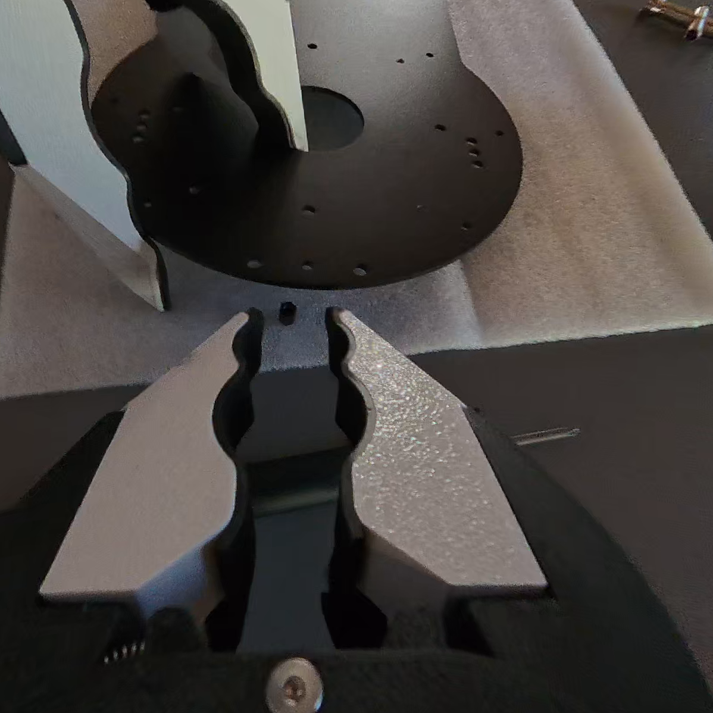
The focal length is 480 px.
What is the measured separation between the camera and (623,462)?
0.575ft

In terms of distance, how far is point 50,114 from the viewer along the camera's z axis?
11.1cm

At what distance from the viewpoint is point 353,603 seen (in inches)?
5.60

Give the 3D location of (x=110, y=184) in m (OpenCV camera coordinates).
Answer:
(-0.070, -0.049, 0.128)

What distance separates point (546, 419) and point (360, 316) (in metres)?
0.074

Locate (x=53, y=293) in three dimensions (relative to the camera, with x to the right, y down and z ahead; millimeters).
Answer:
(-112, -23, 164)

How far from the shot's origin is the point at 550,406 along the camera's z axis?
0.179 meters

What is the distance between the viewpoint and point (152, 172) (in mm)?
153

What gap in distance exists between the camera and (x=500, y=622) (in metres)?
0.062

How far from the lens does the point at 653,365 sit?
0.193 metres

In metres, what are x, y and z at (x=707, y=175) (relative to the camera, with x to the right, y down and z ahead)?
(0.159, -0.083, 0.241)

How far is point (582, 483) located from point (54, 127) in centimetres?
18.9

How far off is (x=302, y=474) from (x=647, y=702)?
108 mm

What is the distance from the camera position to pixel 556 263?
204mm

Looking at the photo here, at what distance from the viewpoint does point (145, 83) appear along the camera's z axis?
0.176 meters

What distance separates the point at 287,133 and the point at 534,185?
11.4 cm
